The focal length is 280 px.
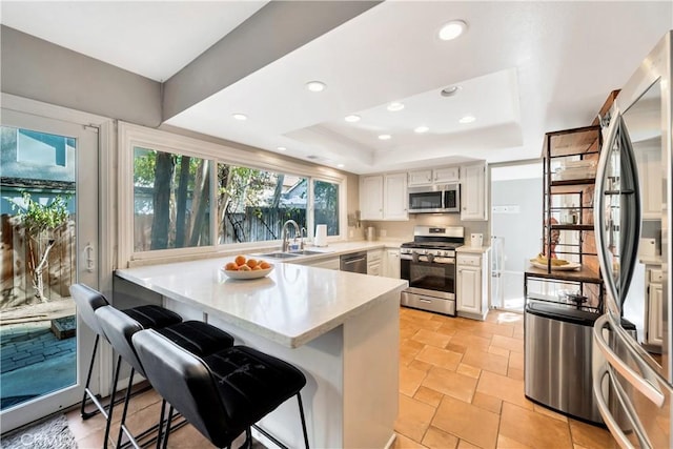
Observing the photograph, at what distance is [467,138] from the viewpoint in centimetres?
347

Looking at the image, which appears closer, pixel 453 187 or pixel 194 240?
pixel 194 240

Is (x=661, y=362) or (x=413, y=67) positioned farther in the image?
(x=413, y=67)

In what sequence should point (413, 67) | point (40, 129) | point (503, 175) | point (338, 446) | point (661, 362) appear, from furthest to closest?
1. point (503, 175)
2. point (40, 129)
3. point (413, 67)
4. point (338, 446)
5. point (661, 362)

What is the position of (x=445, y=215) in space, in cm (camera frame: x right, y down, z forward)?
(175, -15, 442)

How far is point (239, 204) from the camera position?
3.22 m

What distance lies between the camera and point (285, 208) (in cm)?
382

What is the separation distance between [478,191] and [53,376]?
4.70m

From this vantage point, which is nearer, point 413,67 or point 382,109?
point 413,67

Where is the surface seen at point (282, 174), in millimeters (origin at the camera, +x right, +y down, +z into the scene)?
(-729, -679, 3709)

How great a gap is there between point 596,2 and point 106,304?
2585 millimetres

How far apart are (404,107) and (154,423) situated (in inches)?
125

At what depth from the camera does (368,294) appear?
138cm

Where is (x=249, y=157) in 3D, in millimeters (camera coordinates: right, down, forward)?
(-997, -773, 3168)

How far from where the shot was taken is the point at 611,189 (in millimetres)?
1142

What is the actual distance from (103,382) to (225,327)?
120 centimetres

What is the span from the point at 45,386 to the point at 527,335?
3401 mm

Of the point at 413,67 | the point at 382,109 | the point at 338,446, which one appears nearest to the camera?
the point at 338,446

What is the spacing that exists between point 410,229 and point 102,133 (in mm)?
4179

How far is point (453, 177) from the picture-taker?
4094 millimetres

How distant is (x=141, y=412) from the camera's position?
1.90 metres

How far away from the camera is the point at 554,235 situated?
329 centimetres

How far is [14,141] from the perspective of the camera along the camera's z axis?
1757 mm
